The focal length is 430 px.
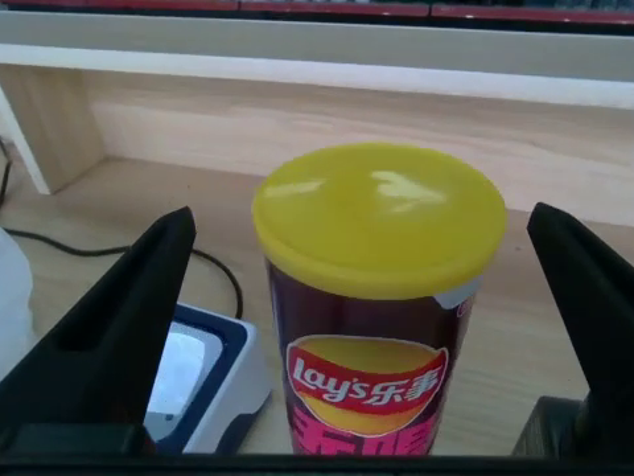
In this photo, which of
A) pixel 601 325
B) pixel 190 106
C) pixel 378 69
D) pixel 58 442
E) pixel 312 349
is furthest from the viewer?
pixel 190 106

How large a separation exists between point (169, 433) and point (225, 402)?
34 mm

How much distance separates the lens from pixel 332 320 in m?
0.111

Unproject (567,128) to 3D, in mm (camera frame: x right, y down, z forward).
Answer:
(224, -98, 380)

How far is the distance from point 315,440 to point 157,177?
1.511 feet

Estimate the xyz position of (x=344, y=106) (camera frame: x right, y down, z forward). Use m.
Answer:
(0.027, -0.130, 0.431)

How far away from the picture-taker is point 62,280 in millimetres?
408

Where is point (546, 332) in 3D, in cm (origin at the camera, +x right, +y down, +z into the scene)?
(18.3, 7.5, 33.9)

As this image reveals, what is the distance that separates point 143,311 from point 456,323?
7.7cm

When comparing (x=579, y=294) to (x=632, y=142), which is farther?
(x=632, y=142)

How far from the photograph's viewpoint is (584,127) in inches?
14.76

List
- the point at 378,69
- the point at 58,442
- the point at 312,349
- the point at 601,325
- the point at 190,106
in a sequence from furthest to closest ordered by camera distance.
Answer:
the point at 190,106 > the point at 378,69 > the point at 312,349 > the point at 601,325 > the point at 58,442

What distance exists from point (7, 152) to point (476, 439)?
0.699m

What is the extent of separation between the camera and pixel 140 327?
8.9 centimetres

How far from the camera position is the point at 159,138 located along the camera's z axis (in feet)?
1.763

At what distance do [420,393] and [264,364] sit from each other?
0.594 ft

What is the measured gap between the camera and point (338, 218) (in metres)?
0.119

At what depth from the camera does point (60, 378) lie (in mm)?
73

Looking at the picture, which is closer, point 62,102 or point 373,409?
point 373,409

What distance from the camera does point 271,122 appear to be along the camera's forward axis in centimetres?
46.9

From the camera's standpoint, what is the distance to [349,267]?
10.4 cm

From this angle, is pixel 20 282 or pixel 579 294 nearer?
pixel 579 294

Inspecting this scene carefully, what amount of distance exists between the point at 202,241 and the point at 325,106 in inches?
7.21
